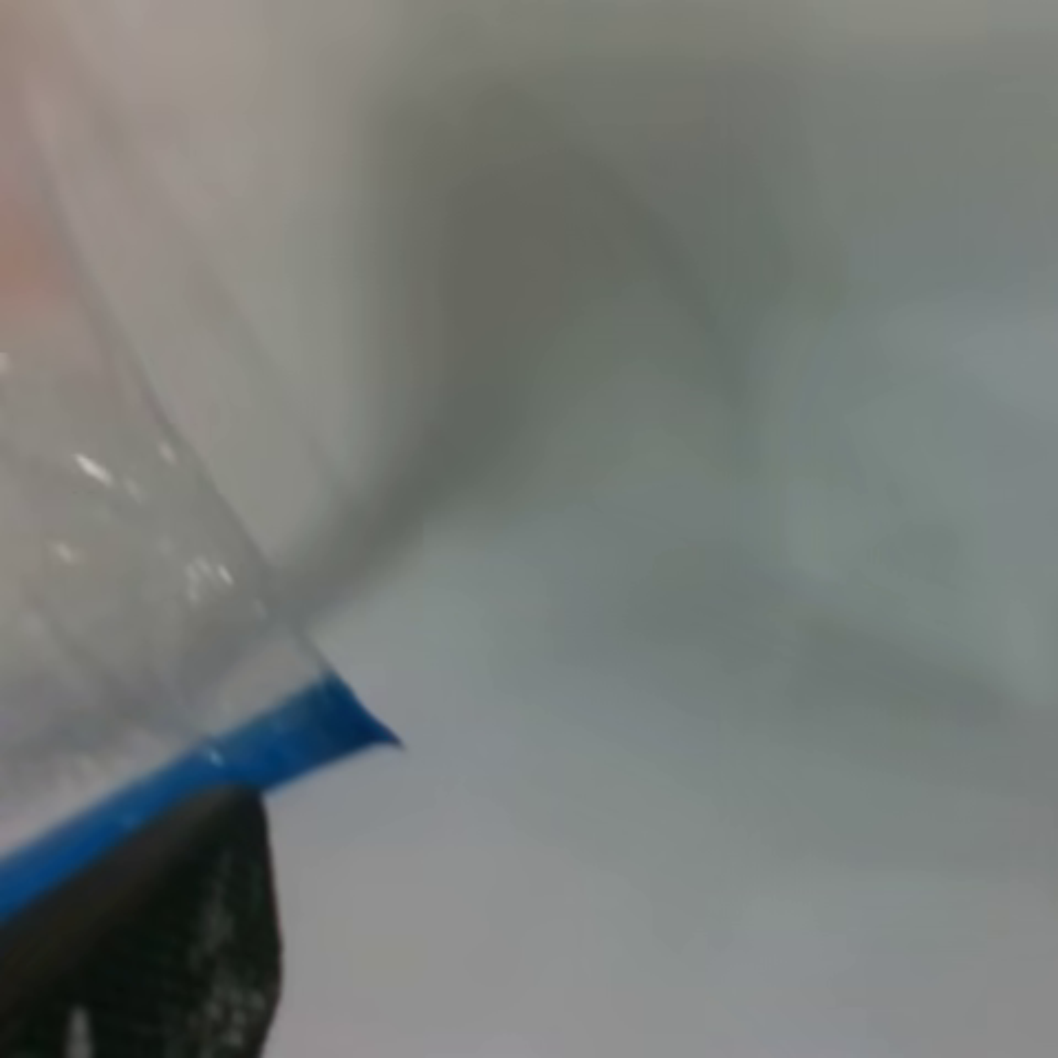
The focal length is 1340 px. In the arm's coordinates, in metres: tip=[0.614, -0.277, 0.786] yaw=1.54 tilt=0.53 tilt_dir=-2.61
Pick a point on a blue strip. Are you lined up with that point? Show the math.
Blue strip: at (320, 726)
Spot straight below the gripper: (814, 805)
Offset right in the image ≈ -0.064 m
Offset up in the image ≈ 0.008 m
Image right, in the arm's axes = (cos(yaw), sin(yaw)) = (cos(1.54), sin(1.54)) = (0.031, 1.000)
Image up, in the arm's axes = (-sin(yaw), cos(yaw)) = (-1.000, 0.031)
Move = offset right * image right + offset up * image up = -0.064 * (0.031, 1.000) + 0.008 * (-1.000, 0.031) = (-0.010, -0.064) m
Target = tip + move = (0.614, -0.277) + (-0.010, -0.064) = (0.604, -0.341) m
Distance to move = sqrt((-0.010)^2 + (-0.064)^2) = 0.065 m
Lined up (within 0.02 m)? 0.065 >= 0.02, so no
